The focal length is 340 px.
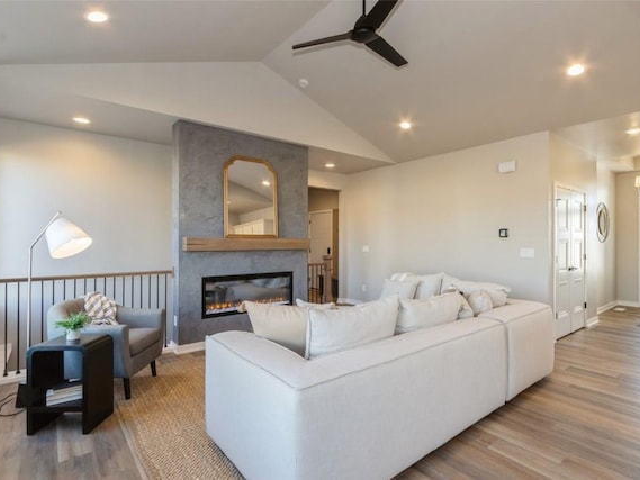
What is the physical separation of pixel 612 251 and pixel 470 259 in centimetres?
395

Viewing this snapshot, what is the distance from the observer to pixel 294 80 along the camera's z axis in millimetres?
4728

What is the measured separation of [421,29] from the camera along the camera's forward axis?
3336 millimetres

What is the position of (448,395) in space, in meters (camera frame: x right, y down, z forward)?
(0.80, 0.96, 2.10)

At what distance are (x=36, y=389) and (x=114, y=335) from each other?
57 centimetres

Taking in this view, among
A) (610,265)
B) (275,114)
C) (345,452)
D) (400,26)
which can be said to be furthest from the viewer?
(610,265)

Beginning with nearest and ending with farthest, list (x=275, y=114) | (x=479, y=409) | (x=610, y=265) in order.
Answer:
(x=479, y=409), (x=275, y=114), (x=610, y=265)

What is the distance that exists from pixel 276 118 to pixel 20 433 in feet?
13.5

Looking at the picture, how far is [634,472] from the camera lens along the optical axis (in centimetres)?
196

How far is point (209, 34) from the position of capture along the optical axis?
3463 mm

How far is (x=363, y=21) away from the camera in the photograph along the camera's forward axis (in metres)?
2.45

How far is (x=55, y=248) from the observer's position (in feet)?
9.09

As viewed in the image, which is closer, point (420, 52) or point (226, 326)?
point (420, 52)

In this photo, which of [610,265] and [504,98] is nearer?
[504,98]

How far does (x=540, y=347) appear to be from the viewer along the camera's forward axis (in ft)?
9.89

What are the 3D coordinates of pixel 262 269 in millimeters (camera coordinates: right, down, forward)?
(-813, 418, 4898)

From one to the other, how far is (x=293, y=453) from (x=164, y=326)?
272cm

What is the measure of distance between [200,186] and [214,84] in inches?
49.3

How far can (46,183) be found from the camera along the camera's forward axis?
14.4ft

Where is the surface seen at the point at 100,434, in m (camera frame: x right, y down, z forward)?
(-1.53, 1.36, 2.42)

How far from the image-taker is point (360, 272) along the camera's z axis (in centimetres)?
719

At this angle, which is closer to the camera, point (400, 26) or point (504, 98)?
point (400, 26)

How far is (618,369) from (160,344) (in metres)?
4.77
